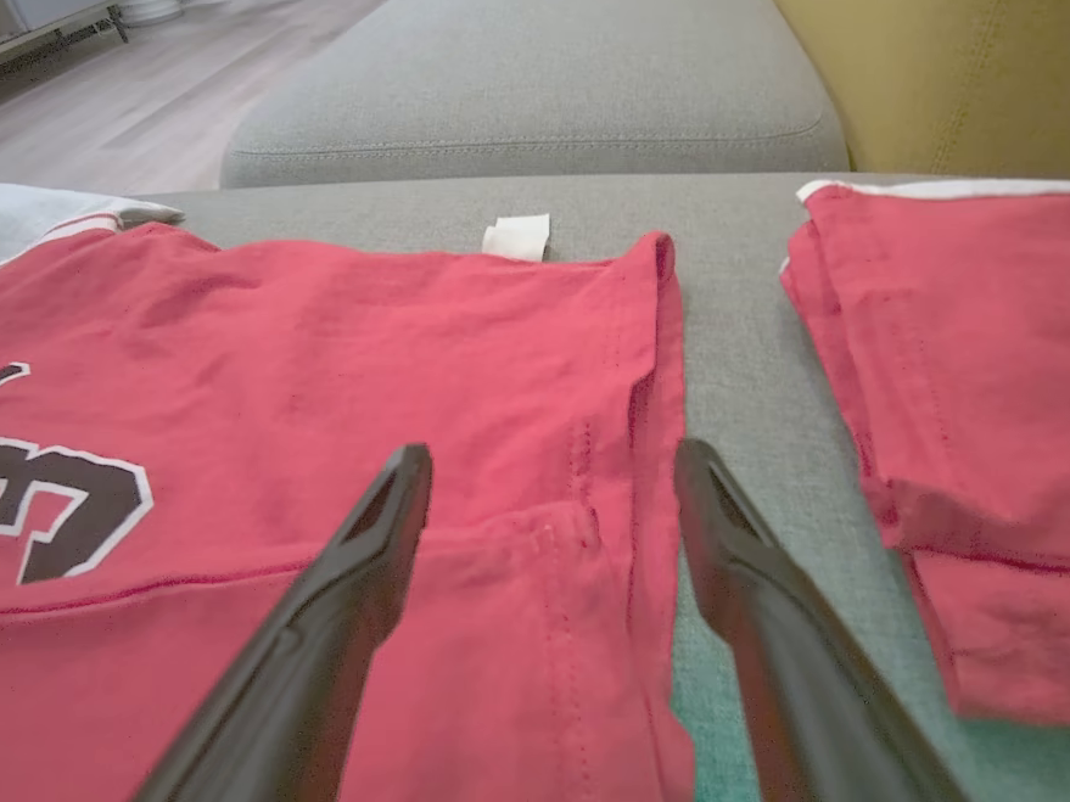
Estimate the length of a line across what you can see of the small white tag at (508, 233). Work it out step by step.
Actual size: about 2.9 cm
Edge pixels: (485, 231), (549, 238)
Size in pixels = sqrt((549 - 485)^2 + (238 - 231)^2) = 64 px
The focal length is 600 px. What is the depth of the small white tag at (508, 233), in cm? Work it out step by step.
Depth = focal length * actual size / size in pixels = 600 * 2.9 / 64 = 27.2 cm
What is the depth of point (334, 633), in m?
0.072
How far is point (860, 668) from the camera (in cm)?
6.6
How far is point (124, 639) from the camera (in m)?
0.141
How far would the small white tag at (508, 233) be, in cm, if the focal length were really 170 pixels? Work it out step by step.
Depth = focal length * actual size / size in pixels = 170 * 2.9 / 64 = 7.7 cm
